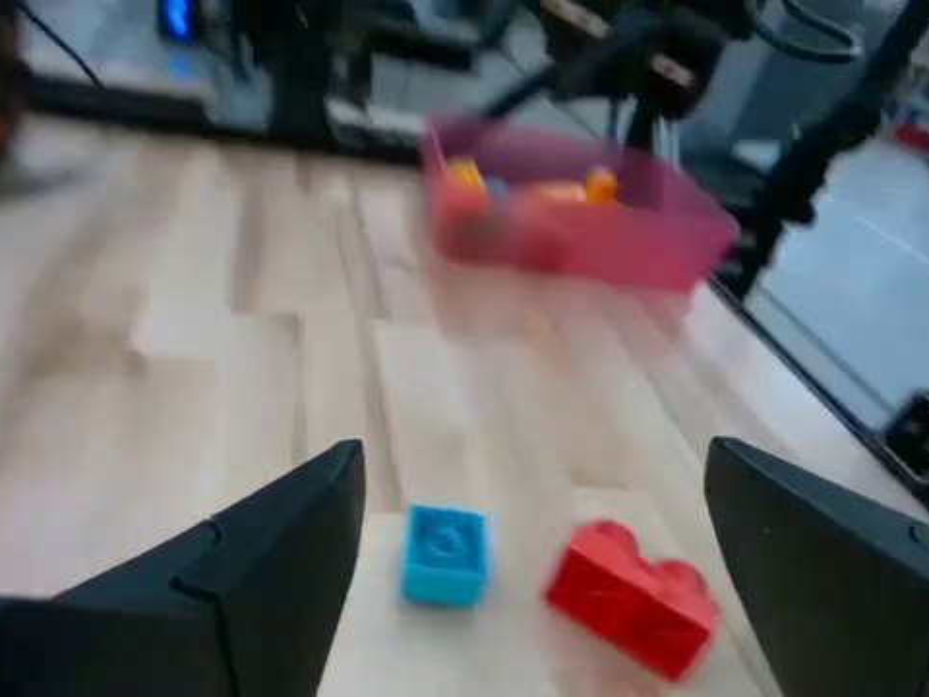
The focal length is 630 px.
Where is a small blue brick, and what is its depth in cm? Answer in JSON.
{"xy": [446, 564], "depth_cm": 24.2}
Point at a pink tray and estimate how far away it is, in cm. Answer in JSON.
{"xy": [647, 241], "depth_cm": 50.6}
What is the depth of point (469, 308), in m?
0.442
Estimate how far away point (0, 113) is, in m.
0.412
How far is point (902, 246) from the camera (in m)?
3.739
